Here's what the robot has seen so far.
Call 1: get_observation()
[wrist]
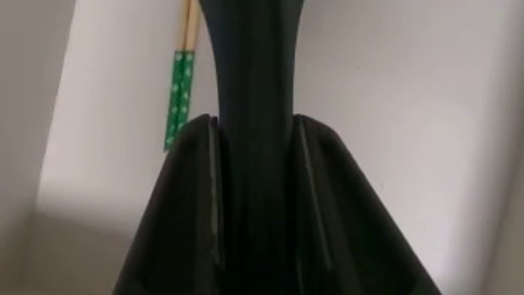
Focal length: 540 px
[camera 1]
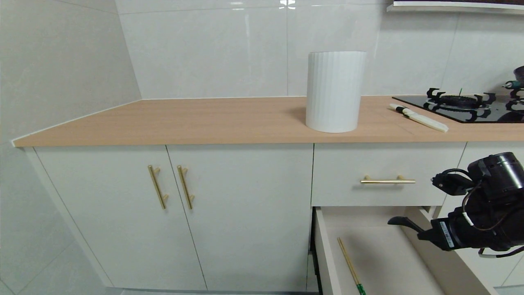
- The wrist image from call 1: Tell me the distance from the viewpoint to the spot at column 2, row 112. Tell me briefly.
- Around 13.1 inches.
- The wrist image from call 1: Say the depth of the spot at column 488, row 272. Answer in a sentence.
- It's 14.8 inches away.
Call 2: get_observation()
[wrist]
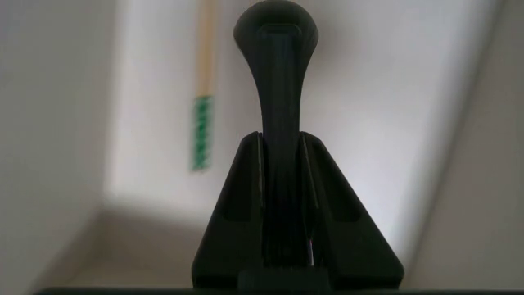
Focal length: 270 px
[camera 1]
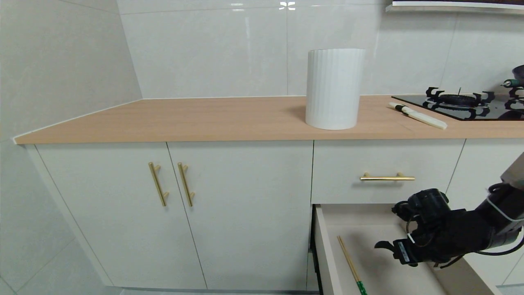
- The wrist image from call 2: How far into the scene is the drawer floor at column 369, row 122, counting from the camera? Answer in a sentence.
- The camera is 9.9 inches from the drawer floor at column 369, row 122.
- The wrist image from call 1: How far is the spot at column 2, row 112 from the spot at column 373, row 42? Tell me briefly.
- Somewhere around 10.1 inches.
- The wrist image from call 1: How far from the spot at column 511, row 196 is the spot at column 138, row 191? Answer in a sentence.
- I'd say 10.4 inches.
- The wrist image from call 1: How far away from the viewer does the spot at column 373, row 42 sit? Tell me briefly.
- Approximately 15.1 inches.
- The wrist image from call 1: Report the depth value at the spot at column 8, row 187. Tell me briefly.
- About 14.1 inches from the camera.
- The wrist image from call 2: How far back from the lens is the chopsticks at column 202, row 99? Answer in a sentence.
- That's 10.6 inches.
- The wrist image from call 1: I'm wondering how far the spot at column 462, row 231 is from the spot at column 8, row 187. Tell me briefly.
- 12.4 inches
